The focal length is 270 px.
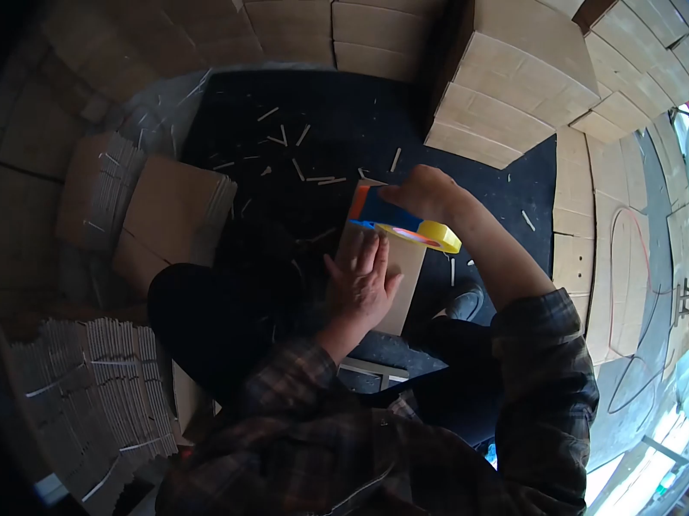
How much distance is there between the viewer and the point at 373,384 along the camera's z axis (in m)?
0.686

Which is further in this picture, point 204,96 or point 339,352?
point 204,96

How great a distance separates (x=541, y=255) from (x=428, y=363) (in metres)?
0.473

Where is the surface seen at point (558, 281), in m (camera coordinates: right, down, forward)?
(0.676, 0.083, 0.647)

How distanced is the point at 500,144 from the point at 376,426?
0.636 m

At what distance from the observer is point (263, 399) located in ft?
0.930

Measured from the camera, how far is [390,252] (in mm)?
445

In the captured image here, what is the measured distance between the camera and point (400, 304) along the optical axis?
17.62 inches

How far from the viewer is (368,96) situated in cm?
68.6

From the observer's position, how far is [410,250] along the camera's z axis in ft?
1.438

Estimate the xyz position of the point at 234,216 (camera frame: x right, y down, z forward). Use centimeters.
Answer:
(-31.7, -11.5, 71.3)

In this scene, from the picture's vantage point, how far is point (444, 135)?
0.576 metres

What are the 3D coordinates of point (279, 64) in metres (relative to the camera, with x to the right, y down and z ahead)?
(-0.230, -0.628, 0.690)

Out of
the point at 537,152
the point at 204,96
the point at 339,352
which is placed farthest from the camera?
the point at 204,96

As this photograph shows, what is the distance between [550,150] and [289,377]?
36.71 inches

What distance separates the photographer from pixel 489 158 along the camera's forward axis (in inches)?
23.73

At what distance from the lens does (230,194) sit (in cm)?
66.5

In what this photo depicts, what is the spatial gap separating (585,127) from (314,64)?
100.9 cm

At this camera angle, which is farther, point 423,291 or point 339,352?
point 423,291

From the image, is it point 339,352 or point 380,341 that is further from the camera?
point 380,341

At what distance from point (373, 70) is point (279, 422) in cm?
85.0

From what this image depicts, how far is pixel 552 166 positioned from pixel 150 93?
5.183 ft

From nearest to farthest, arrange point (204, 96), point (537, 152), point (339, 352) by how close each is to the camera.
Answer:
point (339, 352) < point (537, 152) < point (204, 96)
